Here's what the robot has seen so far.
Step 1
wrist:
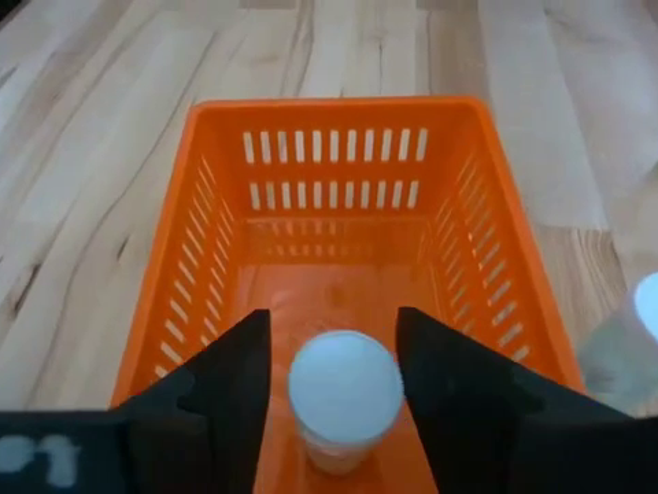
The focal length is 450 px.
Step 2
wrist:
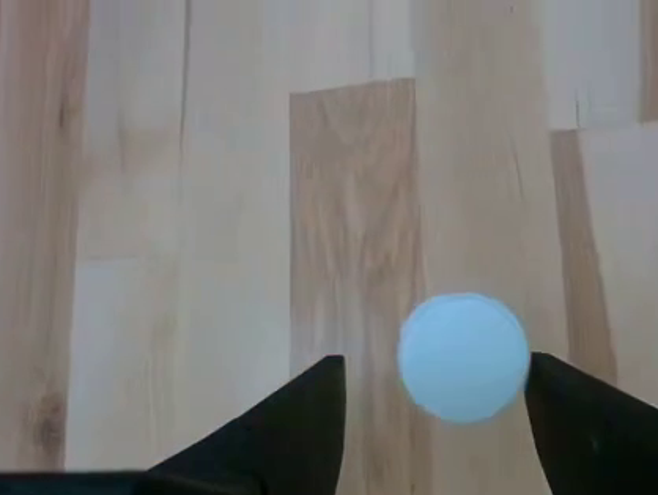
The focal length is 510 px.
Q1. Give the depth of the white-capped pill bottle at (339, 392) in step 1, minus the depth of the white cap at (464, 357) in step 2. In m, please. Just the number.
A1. -0.024

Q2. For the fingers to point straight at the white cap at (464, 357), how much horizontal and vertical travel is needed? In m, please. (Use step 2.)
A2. right by 0.005, up by 0.006

